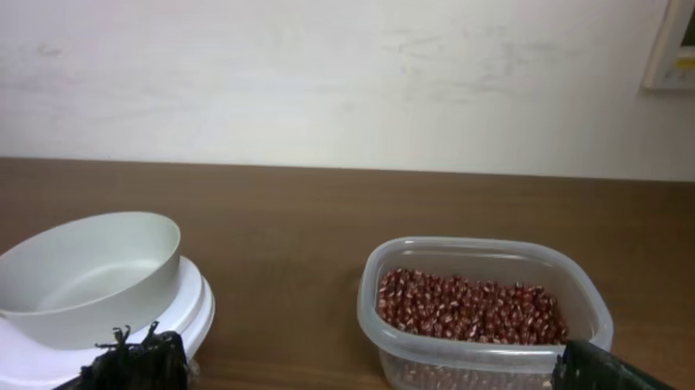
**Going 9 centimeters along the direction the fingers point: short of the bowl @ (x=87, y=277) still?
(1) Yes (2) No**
1

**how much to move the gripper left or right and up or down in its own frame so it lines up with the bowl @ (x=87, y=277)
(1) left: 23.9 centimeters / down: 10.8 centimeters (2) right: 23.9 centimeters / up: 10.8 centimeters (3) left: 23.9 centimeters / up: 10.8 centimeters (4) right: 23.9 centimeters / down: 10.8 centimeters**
1

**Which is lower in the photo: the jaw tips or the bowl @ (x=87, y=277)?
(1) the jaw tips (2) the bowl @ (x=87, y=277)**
1

